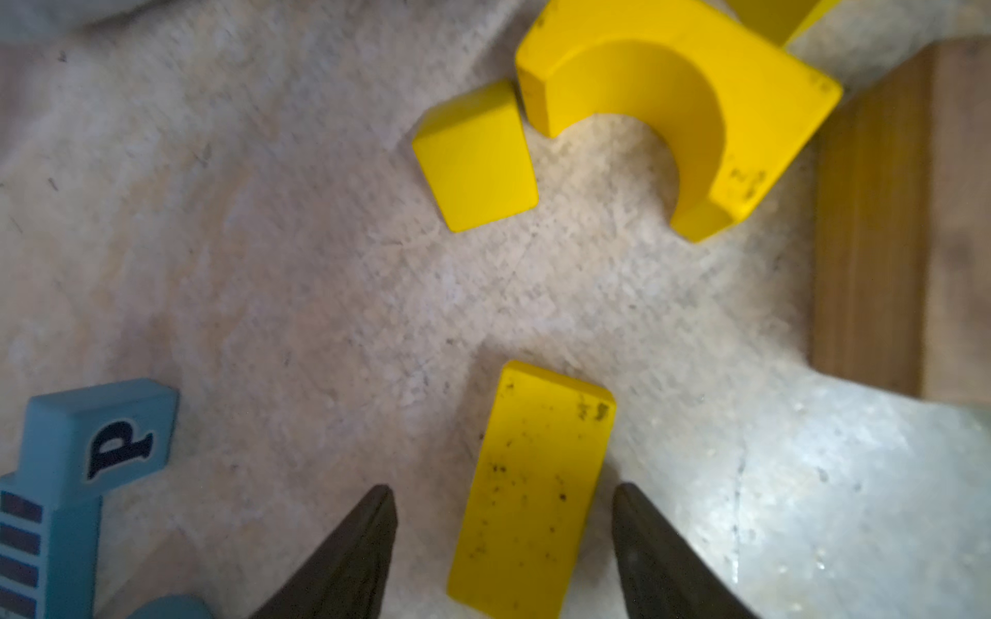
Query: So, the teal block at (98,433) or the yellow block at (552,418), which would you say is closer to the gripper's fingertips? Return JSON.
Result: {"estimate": "yellow block"}
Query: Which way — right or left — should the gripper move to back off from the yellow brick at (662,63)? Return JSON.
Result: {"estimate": "left"}
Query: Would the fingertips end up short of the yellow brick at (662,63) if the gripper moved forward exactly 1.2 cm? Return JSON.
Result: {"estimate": true}
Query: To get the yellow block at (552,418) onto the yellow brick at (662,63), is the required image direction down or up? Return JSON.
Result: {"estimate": "up"}
